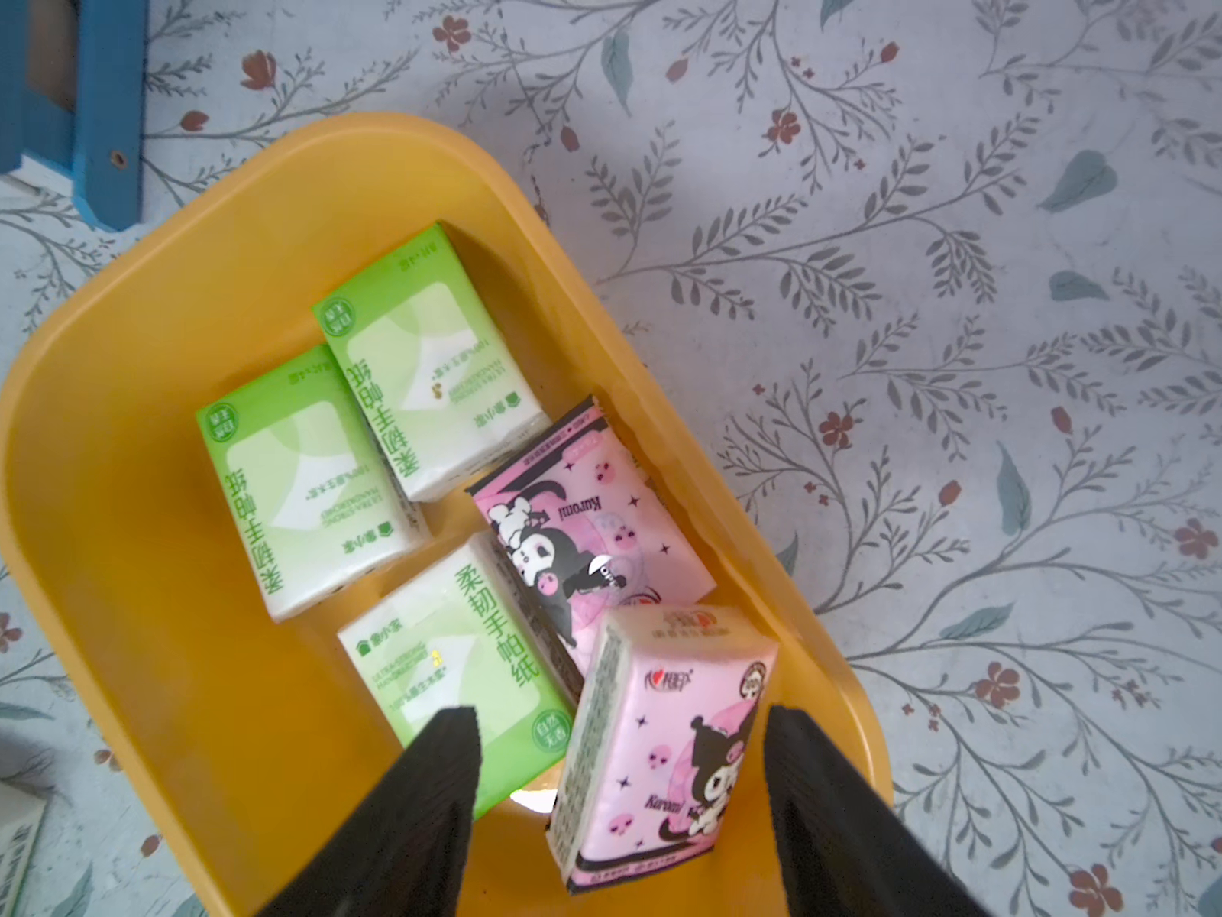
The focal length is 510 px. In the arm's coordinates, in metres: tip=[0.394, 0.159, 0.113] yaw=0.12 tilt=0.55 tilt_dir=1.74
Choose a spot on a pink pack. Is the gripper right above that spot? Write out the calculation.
Pink pack: pixel (654, 747)
Spot straight below the gripper: (626, 679)
Offset right in the image ≈ 0.007 m
Offset up in the image ≈ -0.019 m
Image right, in the arm's axes = (cos(yaw), sin(yaw)) = (cos(0.12), sin(0.12)) = (0.993, 0.120)
Image up, in the arm's axes = (-sin(yaw), cos(yaw)) = (-0.120, 0.993)
Move = offset right * image right + offset up * image up = 0.007 * (0.993, 0.120) + (-0.019) * (-0.120, 0.993) = (0.009, -0.018) m
Target = tip + move = (0.394, 0.159) + (0.009, -0.018) = (0.403, 0.141) m
Distance to move = sqrt(0.009^2 + (-0.018)^2) = 0.02012 m
Lined up (within 0.02 m)? 0.02012 >= 0.02, so no
